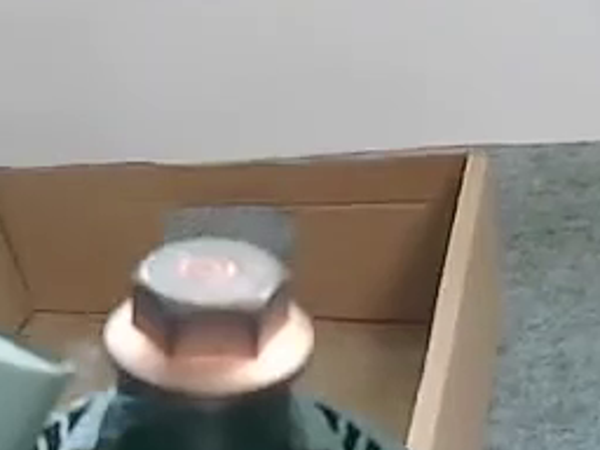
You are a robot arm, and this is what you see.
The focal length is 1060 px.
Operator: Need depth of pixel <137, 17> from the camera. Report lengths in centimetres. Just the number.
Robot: 43.7
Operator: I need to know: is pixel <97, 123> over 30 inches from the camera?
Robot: no
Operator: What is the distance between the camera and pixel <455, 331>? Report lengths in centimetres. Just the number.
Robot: 25.2
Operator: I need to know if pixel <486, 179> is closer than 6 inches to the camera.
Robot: no
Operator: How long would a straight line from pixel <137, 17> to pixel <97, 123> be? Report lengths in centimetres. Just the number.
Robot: 5.8
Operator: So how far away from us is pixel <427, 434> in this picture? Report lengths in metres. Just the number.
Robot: 0.224
